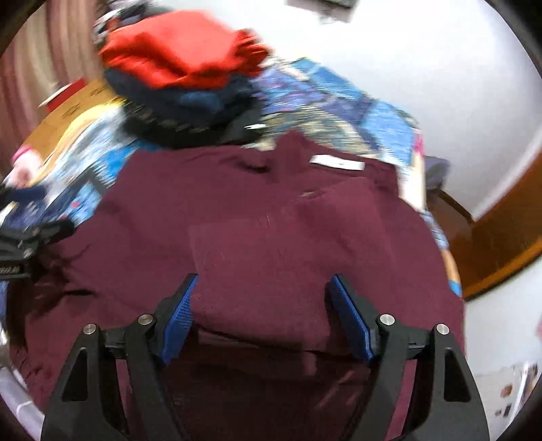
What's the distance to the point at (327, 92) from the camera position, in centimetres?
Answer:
around 50.8 centimetres
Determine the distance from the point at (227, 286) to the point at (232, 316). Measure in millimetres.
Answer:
around 17 millimetres
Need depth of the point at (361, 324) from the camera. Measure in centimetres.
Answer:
around 6.9 centimetres
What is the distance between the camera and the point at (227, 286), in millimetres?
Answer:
around 106 millimetres
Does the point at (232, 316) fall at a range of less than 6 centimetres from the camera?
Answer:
no
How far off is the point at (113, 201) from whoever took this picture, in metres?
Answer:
around 0.205 metres
